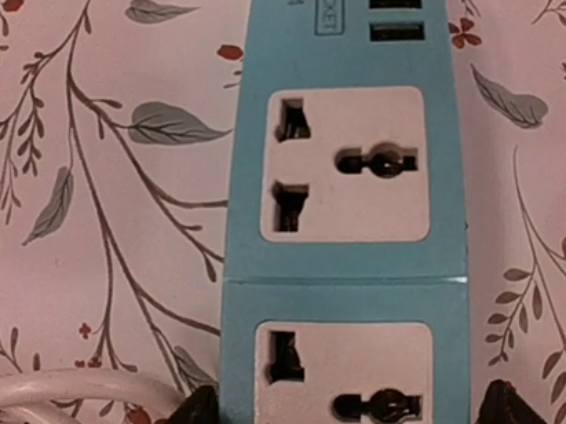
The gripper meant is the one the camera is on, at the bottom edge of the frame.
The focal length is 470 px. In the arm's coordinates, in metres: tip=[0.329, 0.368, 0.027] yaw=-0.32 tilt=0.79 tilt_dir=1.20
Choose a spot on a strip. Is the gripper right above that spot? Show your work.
Strip: pixel (343, 183)
Going straight down, the gripper lands at: (350, 408)
Offset right in the image ≈ -0.002 m
Offset up in the image ≈ 0.047 m
Image right, in the arm's axes = (cos(yaw), sin(yaw)) = (cos(-0.32), sin(-0.32)) = (0.949, -0.315)
Image up, in the arm's axes = (-sin(yaw), cos(yaw)) = (0.315, 0.949)
Move = offset right × image right + offset up × image up = -0.002 × (0.949, -0.315) + 0.047 × (0.315, 0.949) = (0.013, 0.045) m
Goal = tip + move = (0.329, 0.368) + (0.013, 0.045) = (0.342, 0.413) m
Distance to move = √(0.013² + 0.045²) = 0.047 m
Lined up (within 0.02 m)? 0.047 ≥ 0.02, so no
